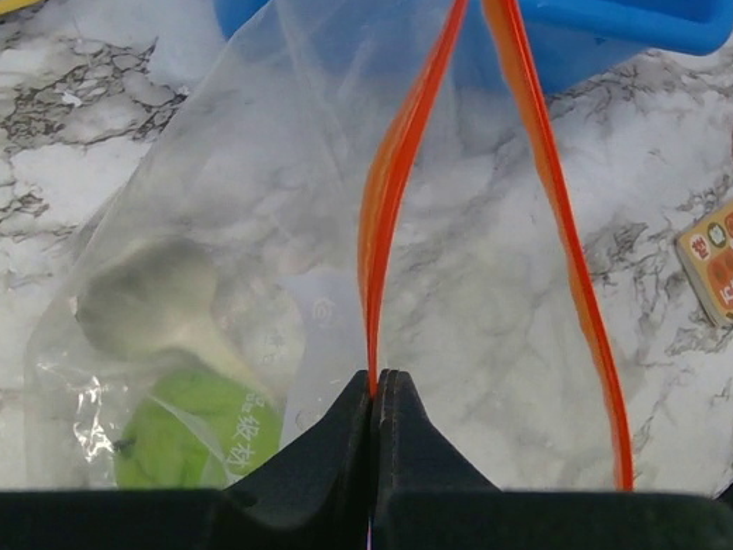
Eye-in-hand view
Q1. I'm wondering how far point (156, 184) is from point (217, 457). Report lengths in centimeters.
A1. About 14.3 centimeters

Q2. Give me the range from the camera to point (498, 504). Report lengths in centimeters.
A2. About 3.2 centimeters

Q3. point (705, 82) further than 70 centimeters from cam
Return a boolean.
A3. False

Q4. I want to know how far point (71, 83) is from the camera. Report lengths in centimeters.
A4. About 31.9 centimeters

